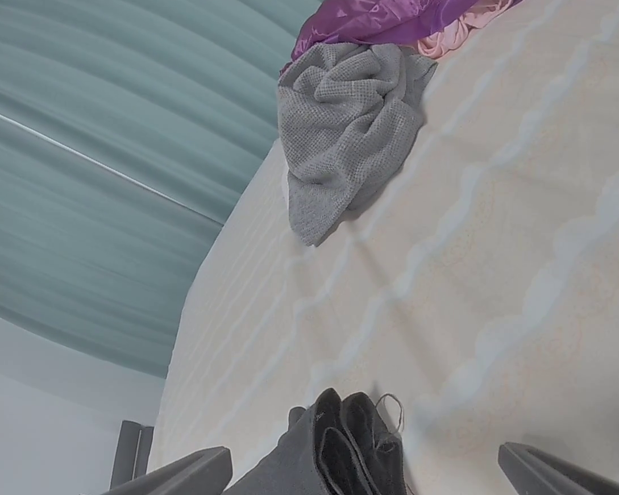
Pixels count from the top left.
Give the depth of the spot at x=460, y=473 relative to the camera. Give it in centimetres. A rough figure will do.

about 9 cm

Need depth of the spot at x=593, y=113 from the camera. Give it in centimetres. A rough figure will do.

about 11 cm

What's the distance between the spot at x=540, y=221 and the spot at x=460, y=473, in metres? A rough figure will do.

about 0.12 m

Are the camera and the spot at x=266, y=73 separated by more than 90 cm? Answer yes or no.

yes

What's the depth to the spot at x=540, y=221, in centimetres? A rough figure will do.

about 11 cm

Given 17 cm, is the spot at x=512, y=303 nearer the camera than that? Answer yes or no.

yes

